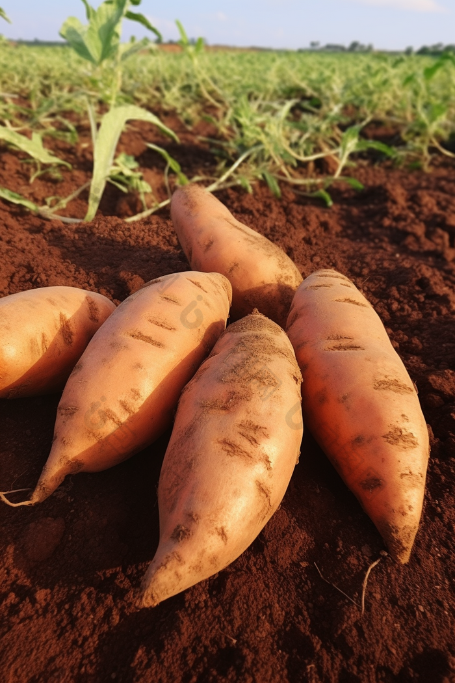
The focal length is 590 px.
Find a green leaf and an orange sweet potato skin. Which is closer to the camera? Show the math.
Green leaf: pixel (110, 147), depth ~ 59.6 cm
Orange sweet potato skin: pixel (361, 404), depth ~ 33.2 cm
Comparison: 33.2 < 59.6
Closer: orange sweet potato skin
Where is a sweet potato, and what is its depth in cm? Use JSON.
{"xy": [227, 456], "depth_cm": 29.2}
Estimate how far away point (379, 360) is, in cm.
34.8
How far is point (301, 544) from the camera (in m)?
0.314
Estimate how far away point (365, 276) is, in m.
0.546
